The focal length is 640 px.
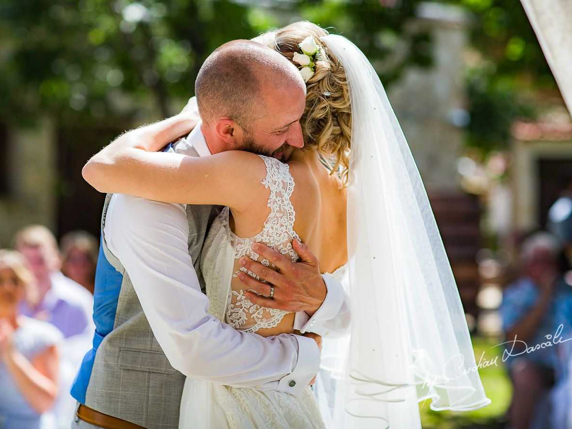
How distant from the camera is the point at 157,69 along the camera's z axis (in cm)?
615

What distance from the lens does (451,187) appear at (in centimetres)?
1247

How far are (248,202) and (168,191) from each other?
0.24 m

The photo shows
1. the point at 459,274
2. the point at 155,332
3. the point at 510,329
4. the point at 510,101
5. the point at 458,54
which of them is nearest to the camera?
the point at 155,332

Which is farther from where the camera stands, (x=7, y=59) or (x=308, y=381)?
(x=7, y=59)

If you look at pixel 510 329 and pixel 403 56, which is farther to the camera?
pixel 403 56

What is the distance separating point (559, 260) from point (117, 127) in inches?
246

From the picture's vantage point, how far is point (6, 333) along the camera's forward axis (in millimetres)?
3911

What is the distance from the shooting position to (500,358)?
128 inches

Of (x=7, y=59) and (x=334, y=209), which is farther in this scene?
(x=7, y=59)

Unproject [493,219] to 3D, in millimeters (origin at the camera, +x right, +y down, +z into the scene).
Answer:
(8208, 217, 25344)

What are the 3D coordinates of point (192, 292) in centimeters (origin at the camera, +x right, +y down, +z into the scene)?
(-26, 22, 177)

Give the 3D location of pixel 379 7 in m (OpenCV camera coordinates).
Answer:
(0.76, -1.68, 5.18)

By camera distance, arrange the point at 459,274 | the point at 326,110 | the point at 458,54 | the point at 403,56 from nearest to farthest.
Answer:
the point at 326,110, the point at 403,56, the point at 459,274, the point at 458,54

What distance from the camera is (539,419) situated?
183 inches

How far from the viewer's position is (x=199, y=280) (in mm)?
2020

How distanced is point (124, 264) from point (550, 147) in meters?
17.4

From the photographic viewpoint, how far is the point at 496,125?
48.5ft

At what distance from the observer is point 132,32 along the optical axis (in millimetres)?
6407

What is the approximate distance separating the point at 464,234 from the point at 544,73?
5002mm

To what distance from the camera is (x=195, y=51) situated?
18.7 ft

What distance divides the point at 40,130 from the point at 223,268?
9.53m

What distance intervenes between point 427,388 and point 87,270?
14.6 ft
